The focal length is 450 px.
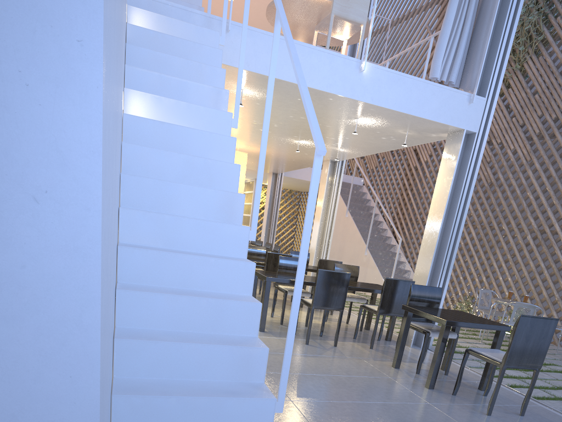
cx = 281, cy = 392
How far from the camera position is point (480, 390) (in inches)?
85.2

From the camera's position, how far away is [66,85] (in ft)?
1.29

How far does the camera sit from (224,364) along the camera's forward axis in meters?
1.11

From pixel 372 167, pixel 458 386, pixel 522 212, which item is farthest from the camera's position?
pixel 372 167

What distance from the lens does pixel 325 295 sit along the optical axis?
2.44 metres

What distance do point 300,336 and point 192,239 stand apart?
146 cm

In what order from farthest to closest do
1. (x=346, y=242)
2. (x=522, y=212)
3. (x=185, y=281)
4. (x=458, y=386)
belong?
(x=346, y=242), (x=522, y=212), (x=458, y=386), (x=185, y=281)

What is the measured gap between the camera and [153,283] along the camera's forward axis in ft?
3.94

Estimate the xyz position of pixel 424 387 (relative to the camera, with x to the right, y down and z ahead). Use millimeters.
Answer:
(660, -26, 2077)

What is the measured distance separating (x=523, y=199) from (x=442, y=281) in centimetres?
211

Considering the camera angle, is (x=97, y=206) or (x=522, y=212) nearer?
(x=97, y=206)

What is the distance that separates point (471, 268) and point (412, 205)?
1.30 meters

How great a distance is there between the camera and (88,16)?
1.25 ft

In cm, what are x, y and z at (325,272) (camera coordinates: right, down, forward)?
(23, -64, 240)

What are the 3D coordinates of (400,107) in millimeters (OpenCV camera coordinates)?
(610, -1454, 2308)

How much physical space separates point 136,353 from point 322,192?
3716mm

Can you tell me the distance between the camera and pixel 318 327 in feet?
9.99

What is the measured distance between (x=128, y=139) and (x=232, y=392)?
0.97m

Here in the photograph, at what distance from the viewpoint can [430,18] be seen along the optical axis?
17.0 feet

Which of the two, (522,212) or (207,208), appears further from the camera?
(522,212)

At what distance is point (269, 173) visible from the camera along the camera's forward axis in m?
5.84

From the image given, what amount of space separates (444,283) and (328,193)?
199cm

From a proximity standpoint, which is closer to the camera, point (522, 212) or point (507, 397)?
point (507, 397)
